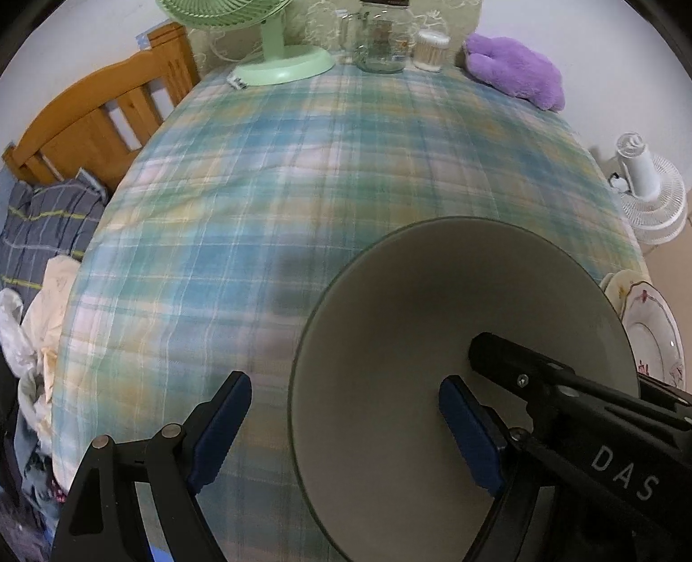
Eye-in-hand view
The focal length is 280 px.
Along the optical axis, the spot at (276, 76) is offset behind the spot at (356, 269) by 23.2 centimetres.
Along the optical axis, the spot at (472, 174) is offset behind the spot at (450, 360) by 12.4 centimetres.
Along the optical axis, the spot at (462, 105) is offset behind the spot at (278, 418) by 16.2 centimetres.
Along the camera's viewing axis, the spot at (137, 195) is 22.0 centimetres out.
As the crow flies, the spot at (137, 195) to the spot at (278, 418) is 26.3 centimetres.
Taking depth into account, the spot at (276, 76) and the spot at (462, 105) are 26.8 centimetres apart.
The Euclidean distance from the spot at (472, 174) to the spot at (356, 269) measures 22.2 centimetres.
